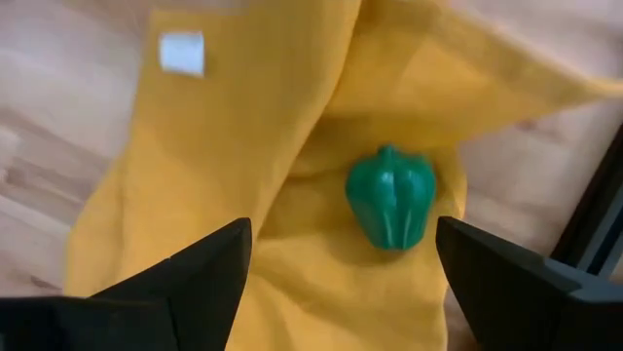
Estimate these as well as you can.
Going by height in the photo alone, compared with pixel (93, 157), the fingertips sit lower.
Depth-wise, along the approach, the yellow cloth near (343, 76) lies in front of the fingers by 8 cm.
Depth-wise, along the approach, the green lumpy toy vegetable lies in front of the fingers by 5 cm.
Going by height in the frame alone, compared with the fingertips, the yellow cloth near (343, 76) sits higher.
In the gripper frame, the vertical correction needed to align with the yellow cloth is 5 cm up.
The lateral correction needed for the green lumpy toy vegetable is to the right.
